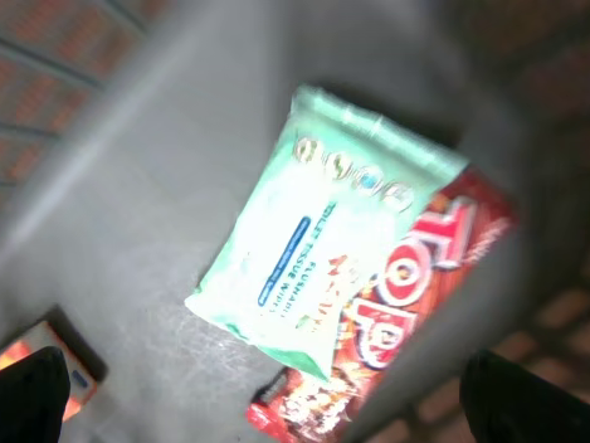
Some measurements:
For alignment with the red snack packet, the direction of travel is right.
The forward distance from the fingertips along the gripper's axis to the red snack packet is eight centimetres.
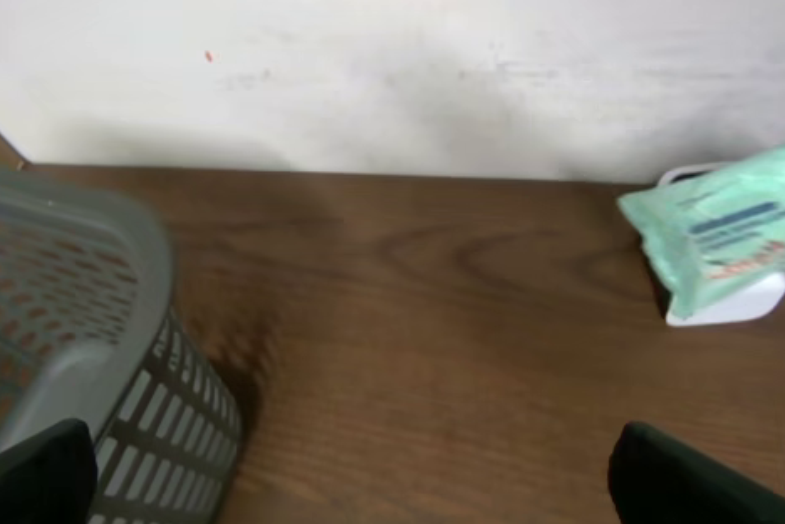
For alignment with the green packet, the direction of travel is right.
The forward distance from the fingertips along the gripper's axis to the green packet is twenty-three centimetres.
